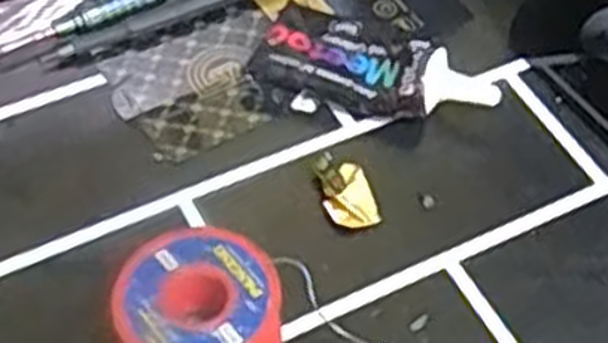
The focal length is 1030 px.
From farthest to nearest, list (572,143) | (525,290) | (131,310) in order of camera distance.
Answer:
(572,143) → (525,290) → (131,310)

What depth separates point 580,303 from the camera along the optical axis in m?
0.371

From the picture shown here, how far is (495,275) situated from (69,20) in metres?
0.206

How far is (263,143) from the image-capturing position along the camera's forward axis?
413mm

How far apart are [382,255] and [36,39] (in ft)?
0.567

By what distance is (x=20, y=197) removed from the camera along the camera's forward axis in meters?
0.393

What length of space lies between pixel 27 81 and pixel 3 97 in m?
0.012

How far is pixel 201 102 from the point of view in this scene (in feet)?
1.398

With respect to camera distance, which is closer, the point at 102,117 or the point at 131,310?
the point at 131,310

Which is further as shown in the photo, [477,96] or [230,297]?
[477,96]

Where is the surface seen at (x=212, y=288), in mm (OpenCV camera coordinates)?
(-30, 39, 342)

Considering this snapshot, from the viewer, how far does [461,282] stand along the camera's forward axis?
0.378 metres

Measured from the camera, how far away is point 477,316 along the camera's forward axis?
1.203 feet

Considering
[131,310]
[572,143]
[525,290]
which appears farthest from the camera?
[572,143]

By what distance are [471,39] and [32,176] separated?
0.196 metres

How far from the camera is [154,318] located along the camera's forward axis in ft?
1.097

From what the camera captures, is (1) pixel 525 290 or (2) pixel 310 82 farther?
(2) pixel 310 82

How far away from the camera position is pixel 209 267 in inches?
13.64

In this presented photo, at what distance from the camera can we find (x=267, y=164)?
40.9 centimetres

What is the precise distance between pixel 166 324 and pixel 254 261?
0.036 meters

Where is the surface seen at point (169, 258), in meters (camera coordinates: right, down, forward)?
(-0.045, 0.029, 0.349)

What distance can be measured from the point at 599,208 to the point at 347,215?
100mm

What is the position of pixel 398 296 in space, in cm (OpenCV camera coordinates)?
(3.4, 4.5, 37.3)
